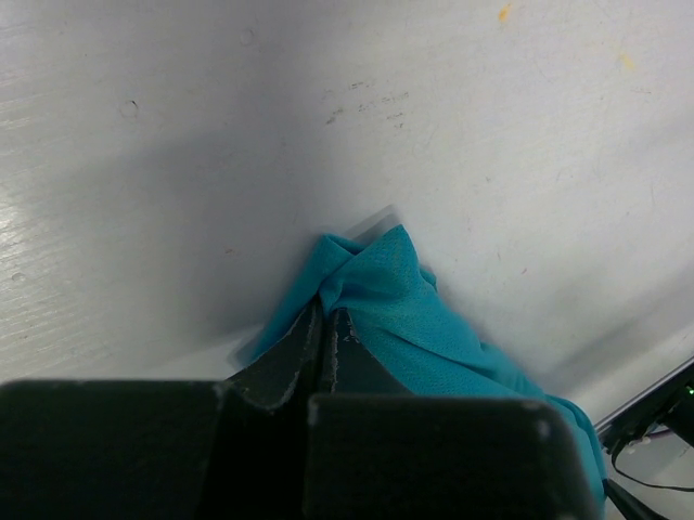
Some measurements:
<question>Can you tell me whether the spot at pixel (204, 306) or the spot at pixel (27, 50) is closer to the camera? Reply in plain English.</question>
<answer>I'd say the spot at pixel (27, 50).</answer>
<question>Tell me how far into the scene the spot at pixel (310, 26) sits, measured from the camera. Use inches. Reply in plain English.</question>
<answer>Close to 4.0 in.</answer>
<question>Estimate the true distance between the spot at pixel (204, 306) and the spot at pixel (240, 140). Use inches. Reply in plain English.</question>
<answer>About 2.1 in.</answer>
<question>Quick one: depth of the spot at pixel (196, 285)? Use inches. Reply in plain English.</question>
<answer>Somewhere near 4.9 in.</answer>
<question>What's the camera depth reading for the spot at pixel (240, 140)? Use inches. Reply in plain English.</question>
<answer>I'd say 4.3 in.</answer>
